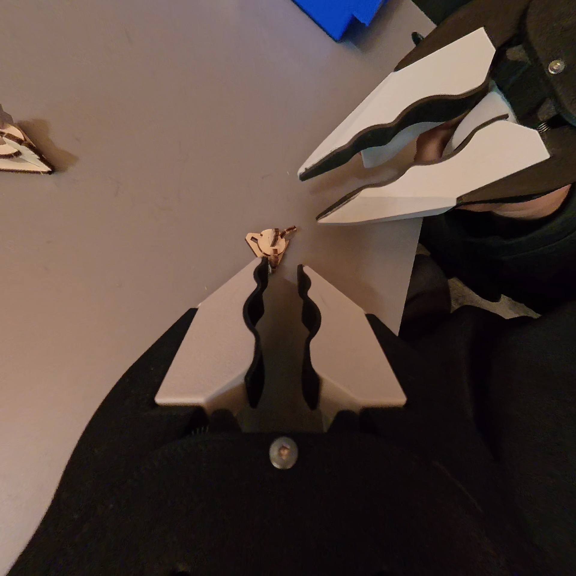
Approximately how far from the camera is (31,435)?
3.87 inches

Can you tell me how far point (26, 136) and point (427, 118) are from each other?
0.200 m

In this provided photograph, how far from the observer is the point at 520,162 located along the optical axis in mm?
107

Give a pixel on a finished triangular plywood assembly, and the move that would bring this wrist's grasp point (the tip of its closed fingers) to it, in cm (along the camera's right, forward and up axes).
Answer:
(22, 152), offset (-12.3, -4.1, 4.8)

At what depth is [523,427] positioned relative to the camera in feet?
0.494

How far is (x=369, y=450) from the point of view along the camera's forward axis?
0.166 feet

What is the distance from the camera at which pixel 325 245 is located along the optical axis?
179mm

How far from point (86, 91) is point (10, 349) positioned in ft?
0.477

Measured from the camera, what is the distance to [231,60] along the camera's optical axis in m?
0.188

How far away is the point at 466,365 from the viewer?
18.9cm

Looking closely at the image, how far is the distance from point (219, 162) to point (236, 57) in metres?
0.101

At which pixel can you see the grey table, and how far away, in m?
(155, 93), 0.157 m

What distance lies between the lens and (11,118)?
11.8 centimetres

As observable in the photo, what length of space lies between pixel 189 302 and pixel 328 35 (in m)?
0.302

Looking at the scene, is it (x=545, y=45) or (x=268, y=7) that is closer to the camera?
(x=545, y=45)

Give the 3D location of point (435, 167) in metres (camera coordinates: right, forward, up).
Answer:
(0.068, 0.112, 0.056)

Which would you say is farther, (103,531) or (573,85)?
(573,85)

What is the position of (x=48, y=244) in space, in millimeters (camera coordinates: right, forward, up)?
(-115, 116, 21)

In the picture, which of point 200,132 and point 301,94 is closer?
point 200,132
